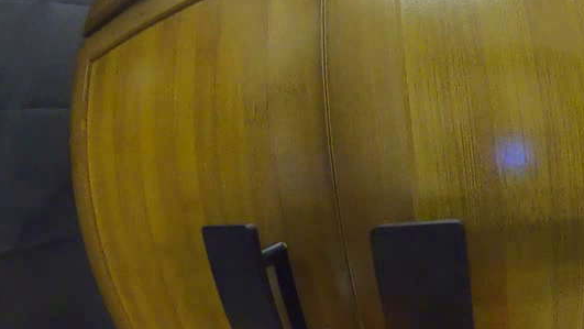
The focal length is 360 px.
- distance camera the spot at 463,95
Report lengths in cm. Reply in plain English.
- The z-distance from the camera to the spot at 463,95 is 12.0 centimeters.
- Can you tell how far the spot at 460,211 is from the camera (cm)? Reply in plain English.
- The distance from the camera to the spot at 460,211 is 12.2 centimeters.
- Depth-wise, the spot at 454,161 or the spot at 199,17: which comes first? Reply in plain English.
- For the spot at 454,161 versus the spot at 199,17, closer to the camera is the spot at 454,161.
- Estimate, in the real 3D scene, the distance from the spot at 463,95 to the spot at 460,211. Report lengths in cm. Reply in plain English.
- Going straight from the spot at 463,95 to the spot at 460,211 covers 5.2 centimeters.
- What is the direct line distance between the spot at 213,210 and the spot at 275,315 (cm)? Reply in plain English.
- Taking depth into account, the spot at 213,210 and the spot at 275,315 are 7.4 centimeters apart.
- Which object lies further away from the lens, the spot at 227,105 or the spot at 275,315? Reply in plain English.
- Between the spot at 275,315 and the spot at 227,105, the one that lies farther from the camera is the spot at 227,105.
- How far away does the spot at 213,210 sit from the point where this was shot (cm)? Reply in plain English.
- The range from the camera to the spot at 213,210 is 19.0 centimeters.
